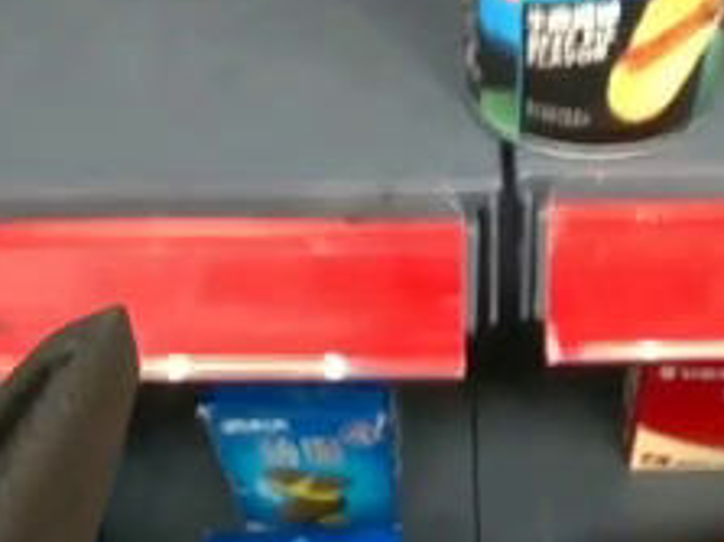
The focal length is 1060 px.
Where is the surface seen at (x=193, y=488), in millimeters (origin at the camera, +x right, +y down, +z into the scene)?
(-103, 135, 659)

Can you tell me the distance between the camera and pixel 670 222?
269 mm

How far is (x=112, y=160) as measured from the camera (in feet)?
0.921

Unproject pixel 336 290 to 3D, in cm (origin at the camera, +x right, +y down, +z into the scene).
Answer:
(-0.6, 0.5, 27.4)

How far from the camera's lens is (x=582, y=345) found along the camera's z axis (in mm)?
281

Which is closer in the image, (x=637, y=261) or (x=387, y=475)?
(x=637, y=261)

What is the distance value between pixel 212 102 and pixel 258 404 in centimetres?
28.8

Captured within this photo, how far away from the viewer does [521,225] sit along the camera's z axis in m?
0.277

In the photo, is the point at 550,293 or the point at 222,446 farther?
the point at 222,446

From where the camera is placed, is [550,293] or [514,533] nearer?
[550,293]

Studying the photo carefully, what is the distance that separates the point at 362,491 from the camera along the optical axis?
1.942 ft

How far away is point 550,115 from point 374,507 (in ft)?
1.223

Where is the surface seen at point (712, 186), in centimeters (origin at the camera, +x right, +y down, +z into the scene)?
(9.1, -2.2, 27.2)

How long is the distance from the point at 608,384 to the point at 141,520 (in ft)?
1.024

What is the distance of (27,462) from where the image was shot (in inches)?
3.92

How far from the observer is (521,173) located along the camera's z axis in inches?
10.92

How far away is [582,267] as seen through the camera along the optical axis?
0.274 meters

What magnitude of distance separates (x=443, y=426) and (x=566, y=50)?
18.06 inches

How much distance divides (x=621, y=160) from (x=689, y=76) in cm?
2.7

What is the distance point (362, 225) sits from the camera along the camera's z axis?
27.1 cm

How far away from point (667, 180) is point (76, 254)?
0.150 meters
